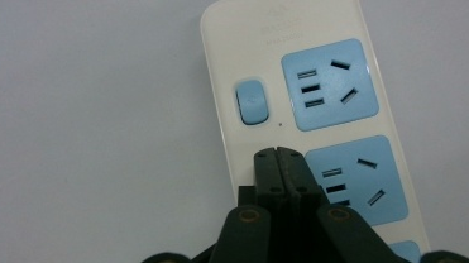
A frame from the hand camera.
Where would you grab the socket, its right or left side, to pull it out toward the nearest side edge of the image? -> right
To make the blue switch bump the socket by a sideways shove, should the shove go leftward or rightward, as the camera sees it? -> rightward
